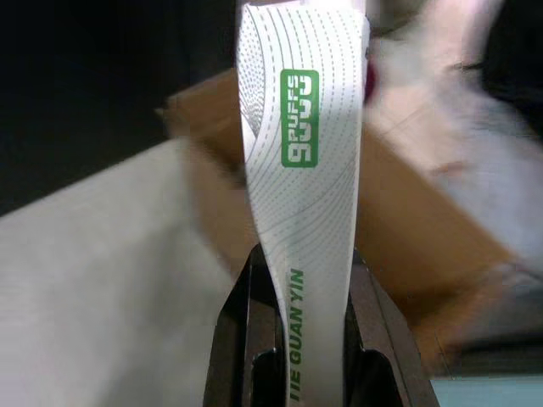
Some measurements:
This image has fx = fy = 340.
Question: At which pixel can you see the white tea packet, and how far away, in centimetres? Return JSON.
Answer: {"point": [304, 162], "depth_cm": 6.5}

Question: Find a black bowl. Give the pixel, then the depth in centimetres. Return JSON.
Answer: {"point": null, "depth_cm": null}

Question: From where this photo was taken, how far away is pixel (254,279)? [centimetres] Return JSON.
Answer: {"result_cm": 7.4}

